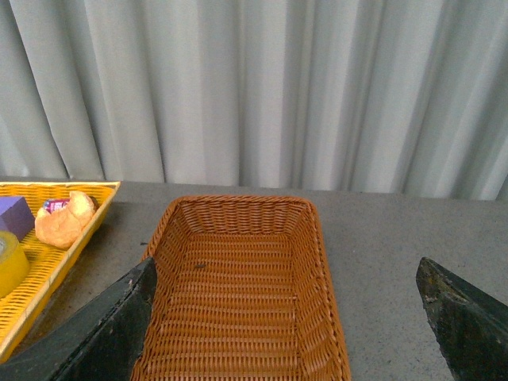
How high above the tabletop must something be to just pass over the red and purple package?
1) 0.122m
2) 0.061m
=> 2) 0.061m
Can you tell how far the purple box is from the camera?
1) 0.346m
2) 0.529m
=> 2) 0.529m
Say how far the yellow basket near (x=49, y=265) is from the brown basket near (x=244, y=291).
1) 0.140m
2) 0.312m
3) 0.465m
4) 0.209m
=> 2) 0.312m
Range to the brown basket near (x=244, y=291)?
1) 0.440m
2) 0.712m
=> 1) 0.440m
